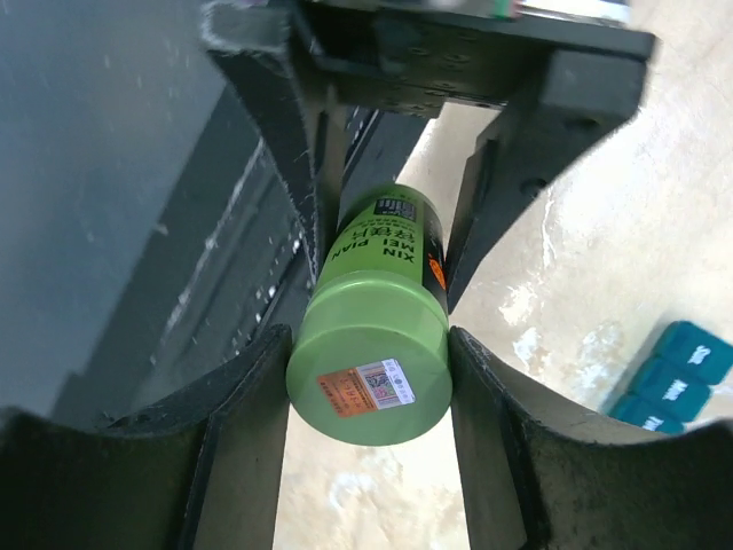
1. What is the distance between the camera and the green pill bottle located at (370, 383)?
The camera is 13.0cm from the green pill bottle.
